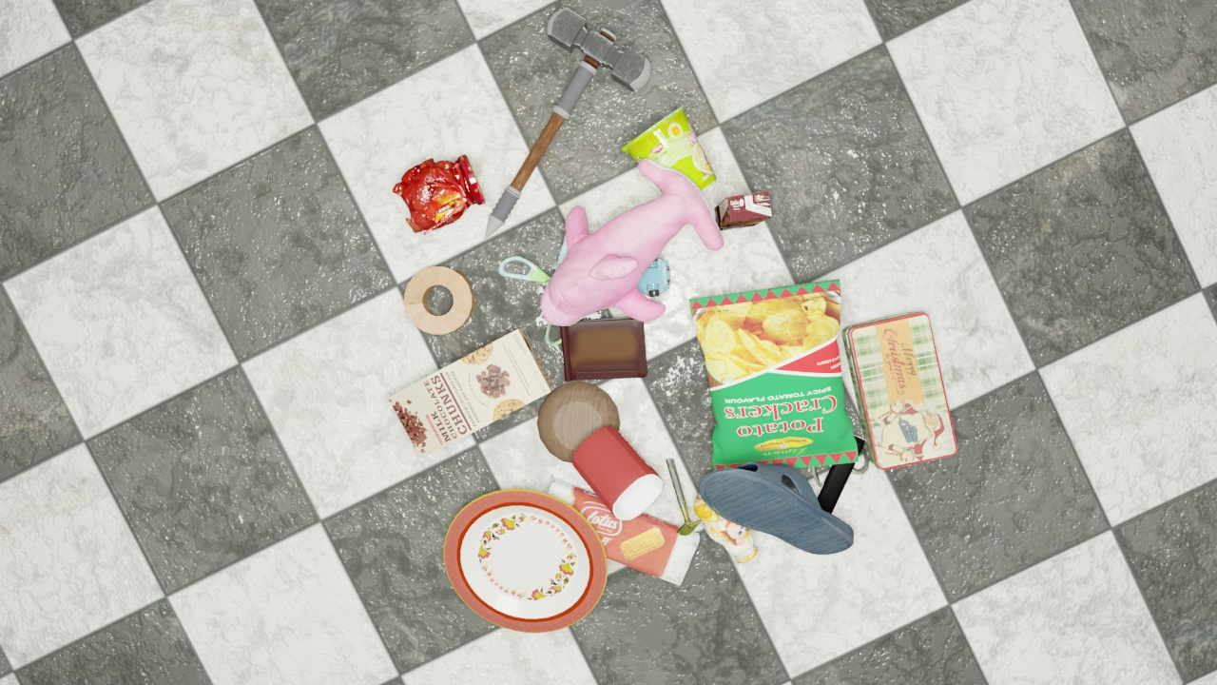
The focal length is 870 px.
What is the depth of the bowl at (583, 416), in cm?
121.3
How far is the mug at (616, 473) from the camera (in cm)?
118.2
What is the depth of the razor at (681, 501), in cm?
120.3
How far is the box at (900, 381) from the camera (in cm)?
119.7
